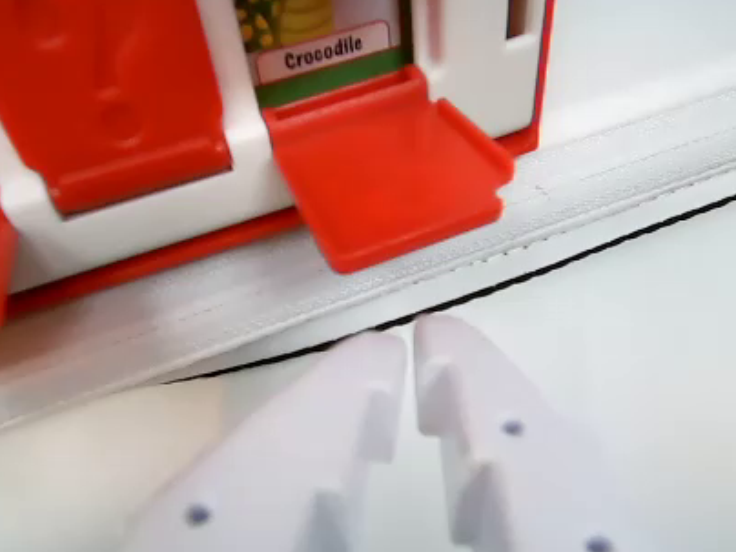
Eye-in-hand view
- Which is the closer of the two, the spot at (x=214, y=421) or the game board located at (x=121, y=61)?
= game board located at (x=121, y=61)
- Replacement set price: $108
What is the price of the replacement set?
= $108
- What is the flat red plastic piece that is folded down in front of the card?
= It is a hinged flap that has been lowered to reveal the card.
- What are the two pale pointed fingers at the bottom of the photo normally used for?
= They are used to grip and pick up things.
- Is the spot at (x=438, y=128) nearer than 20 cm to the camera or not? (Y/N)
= Y
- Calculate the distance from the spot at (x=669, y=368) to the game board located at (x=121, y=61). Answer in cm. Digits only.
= 12.4
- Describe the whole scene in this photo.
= A red and white plastic game frame sits at the top of the view, with one red flap lowered to show part of an animal card and another flap closed. Below it are a pale textured strip and a thin black line across a white surface. Two pale gripper fingers reach in from the bottom edge.
